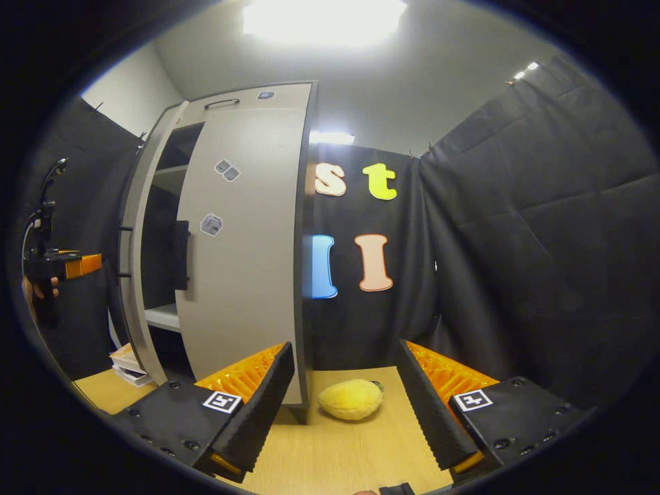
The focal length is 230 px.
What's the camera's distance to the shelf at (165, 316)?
Approximately 51 centimeters.
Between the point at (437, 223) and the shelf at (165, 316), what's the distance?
Approximately 125 centimeters.
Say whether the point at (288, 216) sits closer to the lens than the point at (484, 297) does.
Yep.
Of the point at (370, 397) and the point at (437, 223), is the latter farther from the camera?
Yep.
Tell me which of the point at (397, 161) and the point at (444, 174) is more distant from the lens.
The point at (397, 161).
